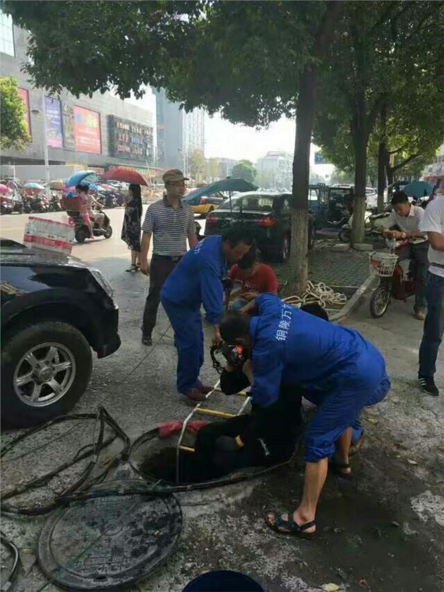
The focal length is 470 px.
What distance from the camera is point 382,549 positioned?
8.03 feet

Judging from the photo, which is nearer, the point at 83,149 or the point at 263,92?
the point at 263,92

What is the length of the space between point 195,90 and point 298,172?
224cm

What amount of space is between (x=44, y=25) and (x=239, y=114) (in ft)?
16.7

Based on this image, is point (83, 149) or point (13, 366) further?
point (83, 149)

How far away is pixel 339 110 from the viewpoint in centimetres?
1129

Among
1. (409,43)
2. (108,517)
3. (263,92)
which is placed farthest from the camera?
(409,43)

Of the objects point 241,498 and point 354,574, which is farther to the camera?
point 241,498

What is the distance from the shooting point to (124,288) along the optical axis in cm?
793

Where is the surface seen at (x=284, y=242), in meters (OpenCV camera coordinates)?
(1.41, -1.22, 10.55)

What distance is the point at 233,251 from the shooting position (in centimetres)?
335

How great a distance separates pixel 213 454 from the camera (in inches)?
127

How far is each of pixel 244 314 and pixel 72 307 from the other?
1.57 metres

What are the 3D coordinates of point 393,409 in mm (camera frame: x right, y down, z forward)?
(1450, 958, 3945)

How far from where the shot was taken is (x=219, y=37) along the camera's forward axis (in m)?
5.47

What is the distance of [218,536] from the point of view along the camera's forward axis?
247 cm

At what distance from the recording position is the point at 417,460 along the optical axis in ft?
10.6

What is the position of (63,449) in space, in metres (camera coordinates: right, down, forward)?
(-1.07, 1.04, 3.15)

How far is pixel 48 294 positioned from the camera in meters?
3.32

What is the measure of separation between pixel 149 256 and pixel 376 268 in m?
6.49

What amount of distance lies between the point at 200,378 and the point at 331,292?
3.53 metres

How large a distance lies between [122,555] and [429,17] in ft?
39.3

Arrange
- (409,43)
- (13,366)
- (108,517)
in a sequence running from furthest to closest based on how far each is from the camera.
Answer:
1. (409,43)
2. (13,366)
3. (108,517)
